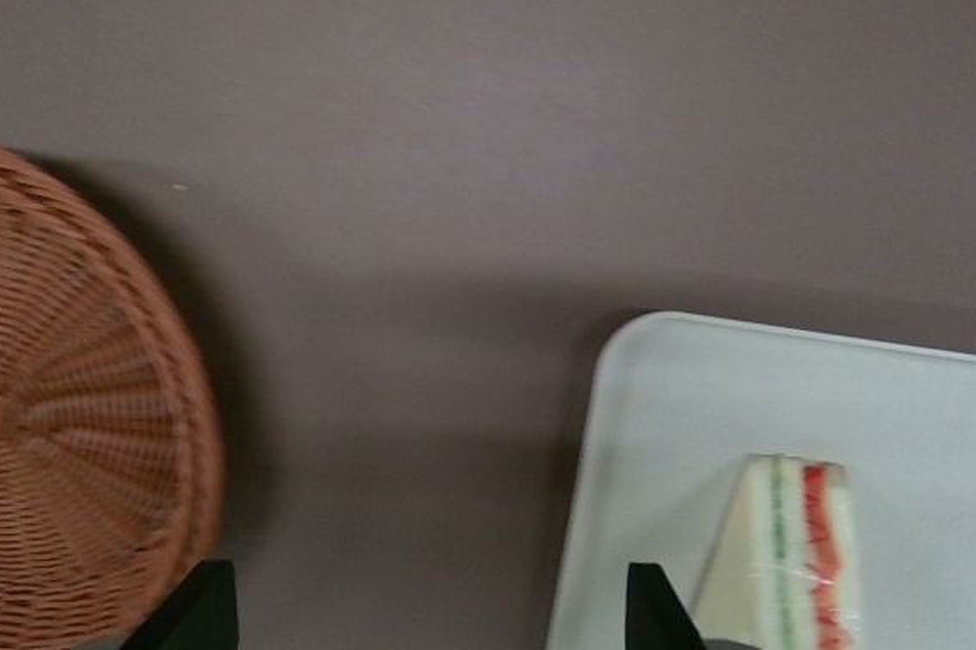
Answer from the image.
Do I correct left or right to get aligned with the tray at <755, 401>?
Answer: Right.
What's the camera depth reading for the basket at <53, 435>?
Answer: Approximately 36.3 centimeters.
How far across, left or right, is the basket at <53, 435> from the jaws?
Answer: 22.4 centimeters to the left.
Is the sandwich at <790, 563> located at the right of the gripper, in this picture?
Answer: Yes.
